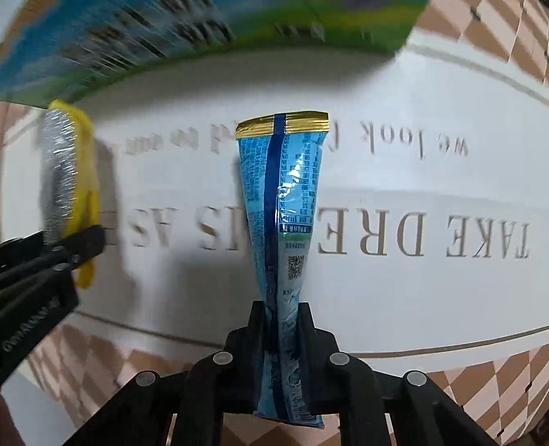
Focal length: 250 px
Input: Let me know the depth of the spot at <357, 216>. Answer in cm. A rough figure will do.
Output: 14 centimeters.
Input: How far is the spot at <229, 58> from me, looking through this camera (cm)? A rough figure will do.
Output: 14 centimeters.
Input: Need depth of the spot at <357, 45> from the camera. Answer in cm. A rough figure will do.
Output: 13 centimeters.
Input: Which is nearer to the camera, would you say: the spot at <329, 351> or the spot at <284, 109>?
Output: The spot at <329, 351>.
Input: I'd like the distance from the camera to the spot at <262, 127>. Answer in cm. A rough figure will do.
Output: 11 centimeters.
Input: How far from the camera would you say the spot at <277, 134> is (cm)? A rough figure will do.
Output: 11 centimeters.
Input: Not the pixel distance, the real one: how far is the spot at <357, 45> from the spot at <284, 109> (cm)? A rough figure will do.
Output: 7 centimeters.
